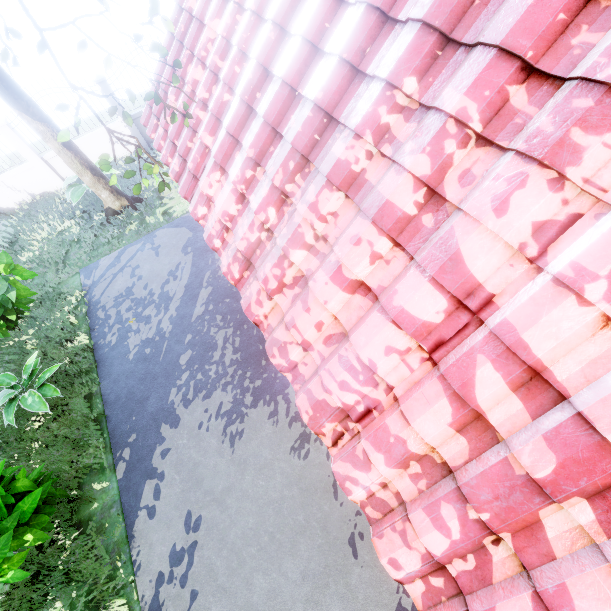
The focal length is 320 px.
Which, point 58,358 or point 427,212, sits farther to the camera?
point 58,358

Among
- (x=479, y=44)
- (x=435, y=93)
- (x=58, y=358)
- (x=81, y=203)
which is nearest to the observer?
(x=479, y=44)

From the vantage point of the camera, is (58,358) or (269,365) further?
(58,358)

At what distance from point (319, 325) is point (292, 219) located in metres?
1.09

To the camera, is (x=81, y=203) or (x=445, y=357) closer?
(x=445, y=357)

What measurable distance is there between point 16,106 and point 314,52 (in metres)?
8.65

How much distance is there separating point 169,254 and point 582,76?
920cm

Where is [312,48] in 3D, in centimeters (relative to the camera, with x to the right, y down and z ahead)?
(7, -250, 307)

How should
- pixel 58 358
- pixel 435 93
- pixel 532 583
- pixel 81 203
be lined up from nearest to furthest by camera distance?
pixel 532 583 < pixel 435 93 < pixel 58 358 < pixel 81 203

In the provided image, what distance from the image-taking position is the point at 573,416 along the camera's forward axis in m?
1.63

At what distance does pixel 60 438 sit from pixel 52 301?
165 inches

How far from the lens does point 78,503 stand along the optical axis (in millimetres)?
6050

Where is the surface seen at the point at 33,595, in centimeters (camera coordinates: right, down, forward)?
(-454, 484, 543)

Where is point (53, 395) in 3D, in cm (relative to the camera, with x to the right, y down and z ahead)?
(-540, 192, 689)

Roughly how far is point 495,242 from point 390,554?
2209 mm

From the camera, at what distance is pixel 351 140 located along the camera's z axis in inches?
104

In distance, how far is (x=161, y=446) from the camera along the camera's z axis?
6407mm

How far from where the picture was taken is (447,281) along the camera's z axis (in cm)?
206

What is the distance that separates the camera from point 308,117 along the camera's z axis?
9.88 ft

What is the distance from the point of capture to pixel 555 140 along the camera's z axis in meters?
1.67

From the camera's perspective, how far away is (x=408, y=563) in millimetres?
2197

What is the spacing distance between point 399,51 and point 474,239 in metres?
1.57

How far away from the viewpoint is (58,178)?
37.7 feet
